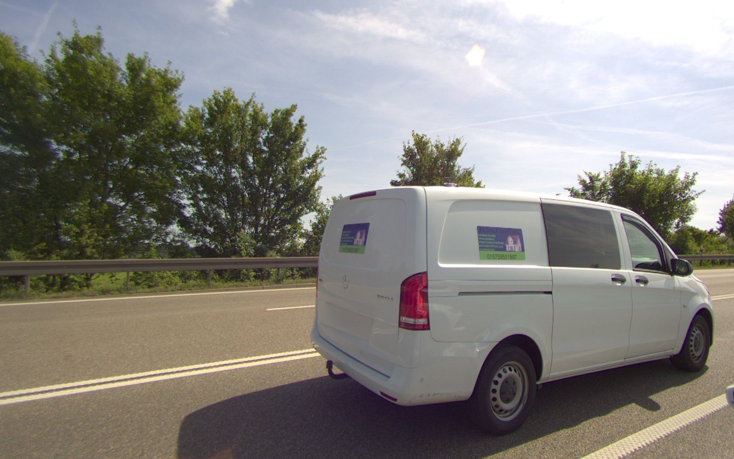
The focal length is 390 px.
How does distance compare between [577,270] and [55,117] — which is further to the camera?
[55,117]

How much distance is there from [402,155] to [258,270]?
1867 centimetres

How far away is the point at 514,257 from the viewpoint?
3227 mm

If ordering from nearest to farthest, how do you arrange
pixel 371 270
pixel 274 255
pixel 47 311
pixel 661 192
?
pixel 274 255 → pixel 371 270 → pixel 47 311 → pixel 661 192

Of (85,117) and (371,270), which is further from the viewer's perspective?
(85,117)

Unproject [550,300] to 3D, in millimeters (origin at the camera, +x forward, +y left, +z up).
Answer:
(3189, -1527, -570)

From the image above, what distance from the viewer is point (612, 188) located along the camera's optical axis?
26.8 m

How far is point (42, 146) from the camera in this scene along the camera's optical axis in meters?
11.2

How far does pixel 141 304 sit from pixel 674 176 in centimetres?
3204

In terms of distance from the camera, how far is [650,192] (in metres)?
25.3

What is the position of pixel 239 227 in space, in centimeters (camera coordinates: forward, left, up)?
(211, 70, 1)

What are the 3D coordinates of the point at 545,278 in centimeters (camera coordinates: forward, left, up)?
(319, -148, -39)

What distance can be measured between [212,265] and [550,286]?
266 cm

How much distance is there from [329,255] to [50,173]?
13.1m

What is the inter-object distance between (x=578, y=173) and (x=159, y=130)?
26228 millimetres

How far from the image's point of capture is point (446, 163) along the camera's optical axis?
62.6 ft

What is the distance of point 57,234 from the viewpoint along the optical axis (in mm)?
12377

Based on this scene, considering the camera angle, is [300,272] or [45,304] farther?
[45,304]

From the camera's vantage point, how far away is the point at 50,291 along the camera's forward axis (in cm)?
936

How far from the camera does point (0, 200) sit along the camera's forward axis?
10.7m

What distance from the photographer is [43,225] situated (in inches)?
428

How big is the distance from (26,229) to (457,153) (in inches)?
641

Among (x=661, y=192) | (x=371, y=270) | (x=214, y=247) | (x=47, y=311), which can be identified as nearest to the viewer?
(x=214, y=247)
